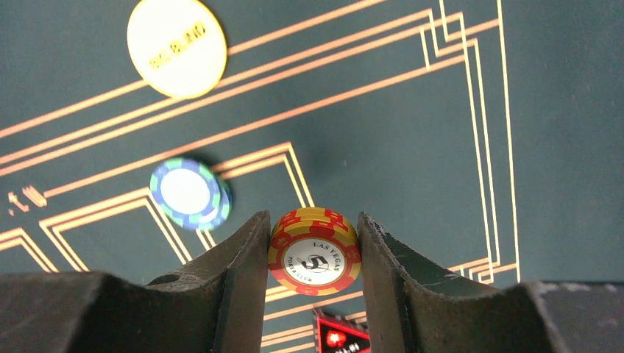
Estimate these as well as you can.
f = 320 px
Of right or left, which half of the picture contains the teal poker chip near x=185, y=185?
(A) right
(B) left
(B)
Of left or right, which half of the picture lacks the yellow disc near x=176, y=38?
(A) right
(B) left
(A)
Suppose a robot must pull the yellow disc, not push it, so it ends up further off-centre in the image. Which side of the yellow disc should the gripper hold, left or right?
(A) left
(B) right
(A)
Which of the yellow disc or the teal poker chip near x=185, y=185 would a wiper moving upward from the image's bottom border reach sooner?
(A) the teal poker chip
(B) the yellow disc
(A)
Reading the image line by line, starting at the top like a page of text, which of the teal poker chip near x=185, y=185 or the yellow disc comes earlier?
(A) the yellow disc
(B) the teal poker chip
(A)
